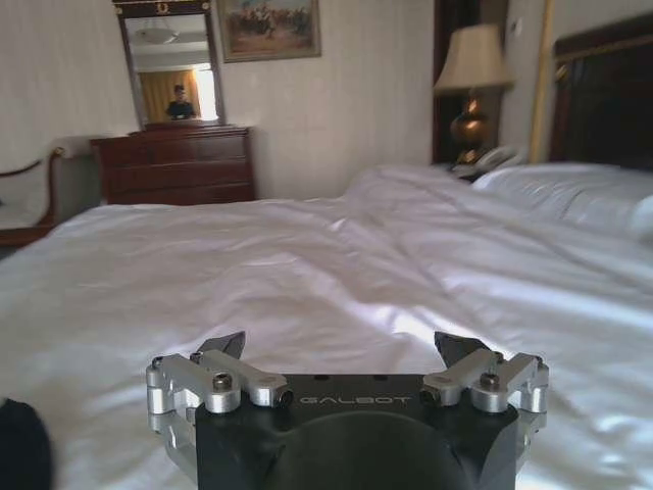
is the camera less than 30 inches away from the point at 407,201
no
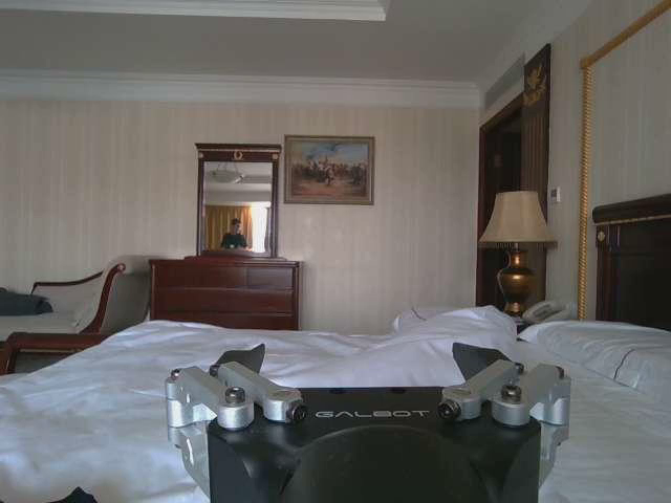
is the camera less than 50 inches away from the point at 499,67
no
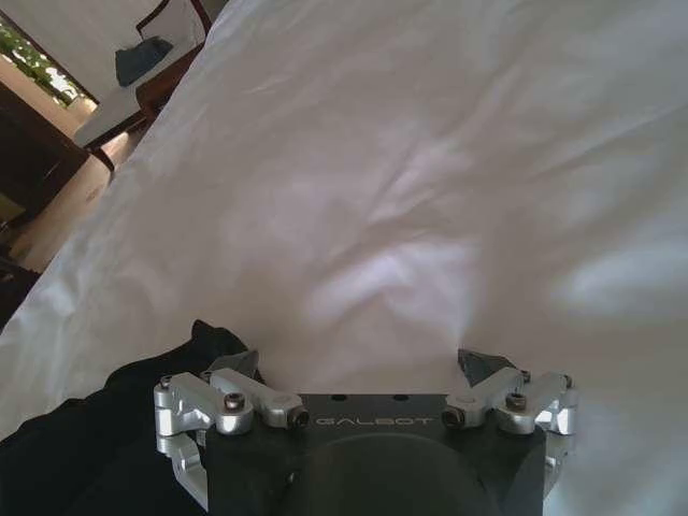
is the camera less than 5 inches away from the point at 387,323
no
